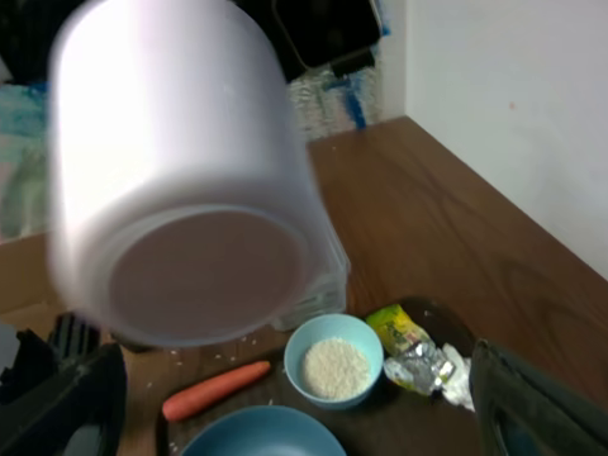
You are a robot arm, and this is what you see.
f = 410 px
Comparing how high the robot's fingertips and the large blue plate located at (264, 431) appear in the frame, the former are higher.
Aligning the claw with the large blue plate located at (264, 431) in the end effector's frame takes 44 mm to the left and 330 mm down.
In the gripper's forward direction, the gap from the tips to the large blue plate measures 251 mm.
